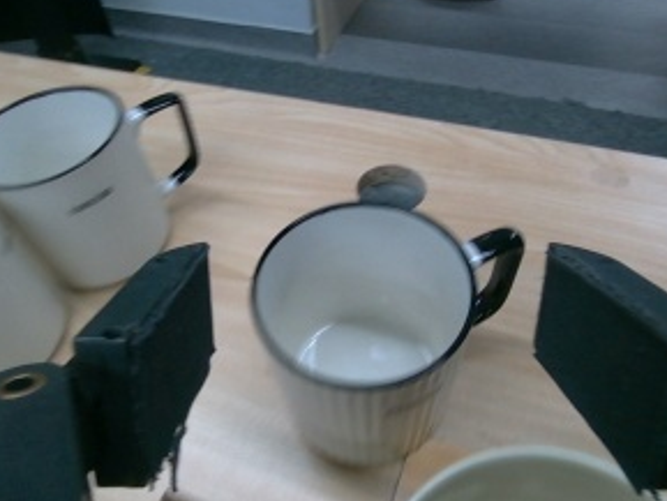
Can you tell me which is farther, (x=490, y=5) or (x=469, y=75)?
(x=490, y=5)

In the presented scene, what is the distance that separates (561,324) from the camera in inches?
3.42

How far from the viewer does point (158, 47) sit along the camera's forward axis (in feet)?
5.49

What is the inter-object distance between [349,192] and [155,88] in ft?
0.76

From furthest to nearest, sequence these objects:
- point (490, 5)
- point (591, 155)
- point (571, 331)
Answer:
point (490, 5)
point (591, 155)
point (571, 331)

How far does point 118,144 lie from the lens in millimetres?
267

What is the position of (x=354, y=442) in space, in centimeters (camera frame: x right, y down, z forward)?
(0.9, 8.3, 21.9)

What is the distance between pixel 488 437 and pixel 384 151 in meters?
0.22

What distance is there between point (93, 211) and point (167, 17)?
5.389 ft

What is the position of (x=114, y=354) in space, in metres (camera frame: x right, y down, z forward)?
(-0.027, 0.013, 0.063)

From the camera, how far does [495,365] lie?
10.64 inches

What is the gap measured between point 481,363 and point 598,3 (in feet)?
6.05

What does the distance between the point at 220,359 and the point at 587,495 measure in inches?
7.39

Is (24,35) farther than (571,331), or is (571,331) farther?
(24,35)

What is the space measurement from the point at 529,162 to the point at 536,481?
24.6cm

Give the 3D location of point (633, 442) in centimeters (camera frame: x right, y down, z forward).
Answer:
(4.3, 2.7, 7.2)

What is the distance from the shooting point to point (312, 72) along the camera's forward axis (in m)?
1.52

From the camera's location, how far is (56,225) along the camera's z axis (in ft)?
0.85

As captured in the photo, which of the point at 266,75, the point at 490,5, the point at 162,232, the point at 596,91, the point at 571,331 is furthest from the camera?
the point at 490,5

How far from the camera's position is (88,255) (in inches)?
11.14

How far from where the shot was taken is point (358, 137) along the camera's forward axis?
39.8 centimetres

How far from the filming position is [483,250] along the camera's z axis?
9.34 inches

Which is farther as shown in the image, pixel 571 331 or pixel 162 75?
pixel 162 75
